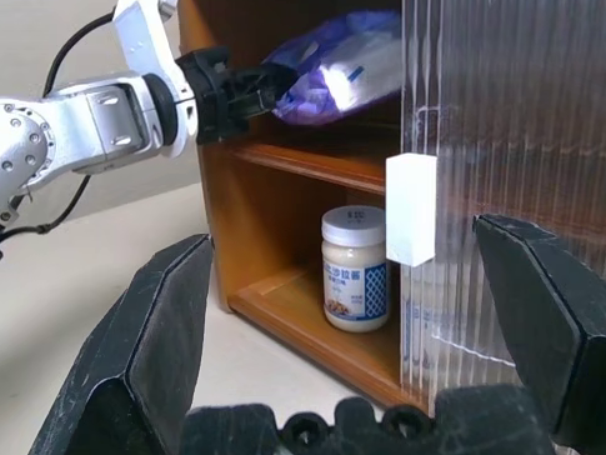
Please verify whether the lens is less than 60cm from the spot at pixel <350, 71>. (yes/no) Yes.
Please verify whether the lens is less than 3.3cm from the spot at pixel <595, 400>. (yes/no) No.
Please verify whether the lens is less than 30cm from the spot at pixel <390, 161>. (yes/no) Yes.
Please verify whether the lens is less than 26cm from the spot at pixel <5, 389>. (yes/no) No.
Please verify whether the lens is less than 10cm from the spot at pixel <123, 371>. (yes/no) Yes.
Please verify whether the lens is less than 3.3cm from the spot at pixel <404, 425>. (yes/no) No.
